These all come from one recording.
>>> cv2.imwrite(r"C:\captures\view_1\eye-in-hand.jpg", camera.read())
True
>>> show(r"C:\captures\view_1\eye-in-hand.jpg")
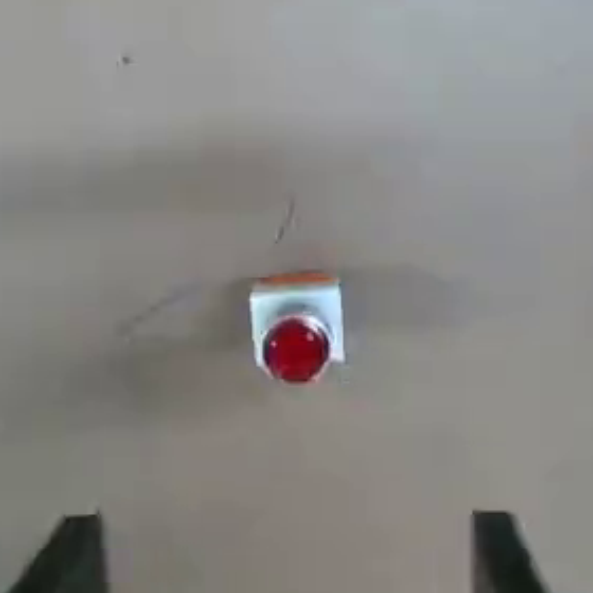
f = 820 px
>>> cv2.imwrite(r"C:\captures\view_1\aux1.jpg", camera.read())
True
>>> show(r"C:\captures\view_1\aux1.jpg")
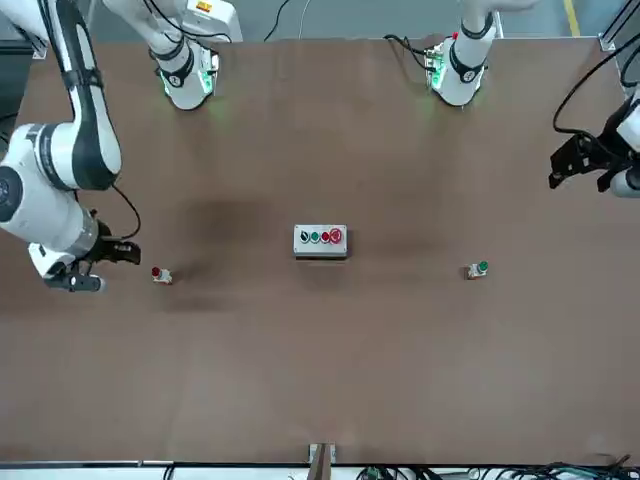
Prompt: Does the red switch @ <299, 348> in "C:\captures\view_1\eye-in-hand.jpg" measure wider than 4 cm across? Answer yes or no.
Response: No.

